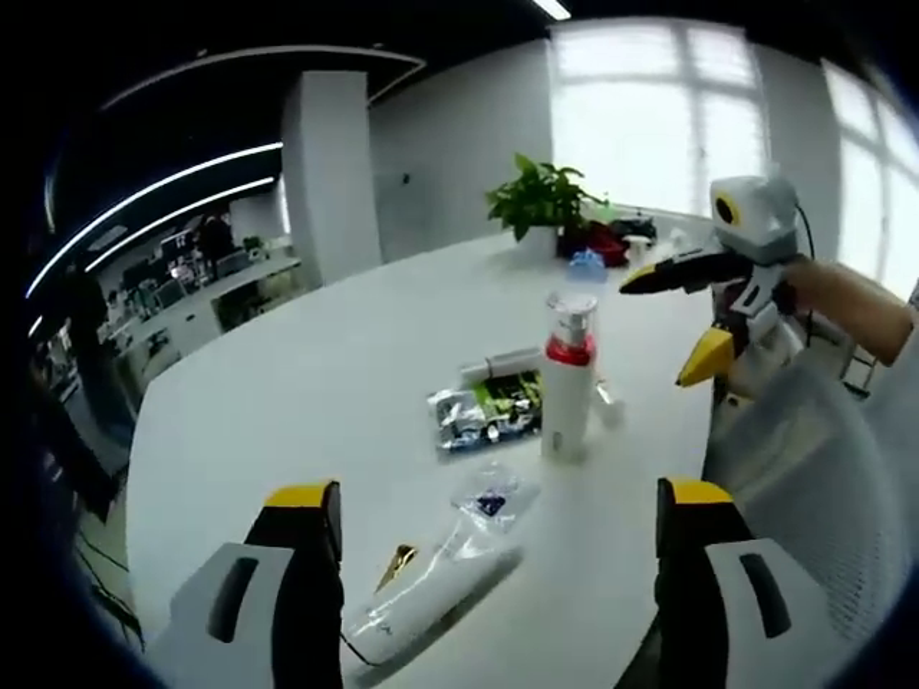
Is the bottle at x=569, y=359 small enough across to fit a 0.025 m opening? no
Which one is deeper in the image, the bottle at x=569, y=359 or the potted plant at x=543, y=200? the potted plant
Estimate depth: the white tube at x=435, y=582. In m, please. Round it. 0.17 m
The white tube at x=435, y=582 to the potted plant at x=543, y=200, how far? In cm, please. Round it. 94 cm
